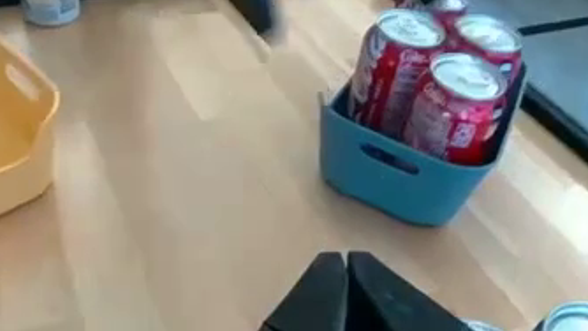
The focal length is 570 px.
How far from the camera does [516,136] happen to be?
22.83 inches

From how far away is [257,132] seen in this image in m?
0.526

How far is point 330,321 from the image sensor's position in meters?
0.075

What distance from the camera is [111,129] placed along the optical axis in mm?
501

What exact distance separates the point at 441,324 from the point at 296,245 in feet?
1.178

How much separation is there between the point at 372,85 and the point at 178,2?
332mm

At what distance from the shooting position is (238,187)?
0.469 m

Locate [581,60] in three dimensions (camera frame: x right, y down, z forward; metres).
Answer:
(1.289, -0.468, 2.573)

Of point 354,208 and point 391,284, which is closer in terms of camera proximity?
point 391,284

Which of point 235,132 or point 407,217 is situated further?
point 235,132

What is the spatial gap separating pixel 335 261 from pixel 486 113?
32.3 cm

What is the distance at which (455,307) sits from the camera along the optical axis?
40.9 cm

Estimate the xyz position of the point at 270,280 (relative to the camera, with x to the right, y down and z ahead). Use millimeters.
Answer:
(-17, 81, 404)

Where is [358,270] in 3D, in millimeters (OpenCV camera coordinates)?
(11, 18, 98)

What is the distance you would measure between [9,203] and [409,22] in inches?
12.93

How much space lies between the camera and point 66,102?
51.9 centimetres

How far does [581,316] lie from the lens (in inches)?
9.70

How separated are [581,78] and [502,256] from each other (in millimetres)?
2318

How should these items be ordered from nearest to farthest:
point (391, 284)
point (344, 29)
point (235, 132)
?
point (391, 284), point (235, 132), point (344, 29)

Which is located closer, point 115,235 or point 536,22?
point 115,235

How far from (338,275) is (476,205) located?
0.428 metres

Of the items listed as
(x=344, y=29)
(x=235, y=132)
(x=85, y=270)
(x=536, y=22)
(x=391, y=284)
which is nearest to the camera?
(x=391, y=284)

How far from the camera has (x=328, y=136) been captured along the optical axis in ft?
1.461
